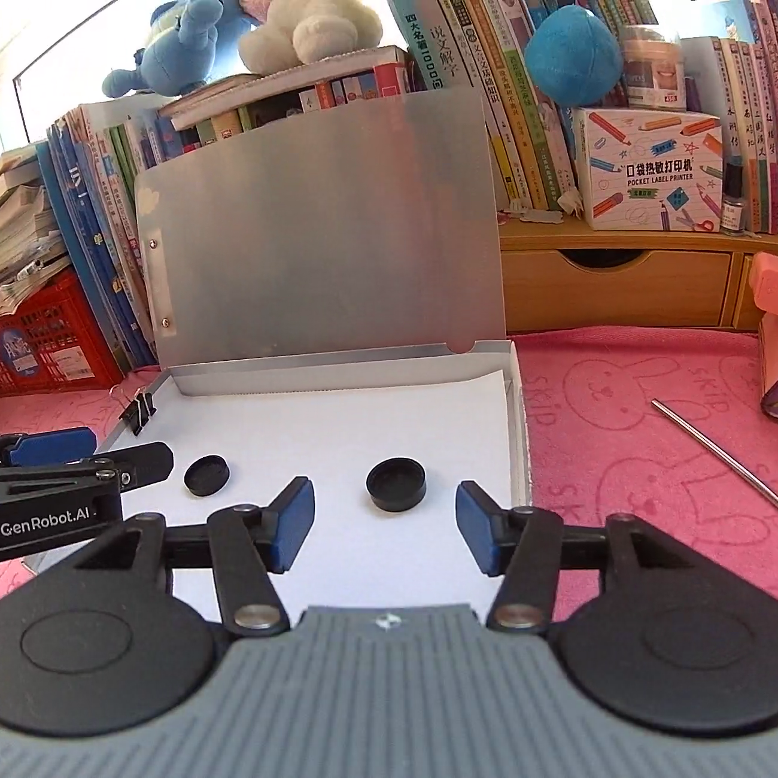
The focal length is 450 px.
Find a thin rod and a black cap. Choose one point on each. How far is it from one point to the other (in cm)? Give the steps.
Thin rod: pixel (692, 430), depth ≈ 23.9 cm
Black cap: pixel (395, 482), depth ≈ 24.9 cm
Gap in the image plane ≈ 19.3 cm
Depth gap = 24.9 - 23.9 = 1.0 cm
Straight-line distance = √(gap in the image plane² + depth gap²) = √(19.3² + 1.0²) = 19.3 cm
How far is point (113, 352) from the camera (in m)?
0.43
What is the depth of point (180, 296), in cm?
36.7
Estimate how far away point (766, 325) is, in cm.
26.5
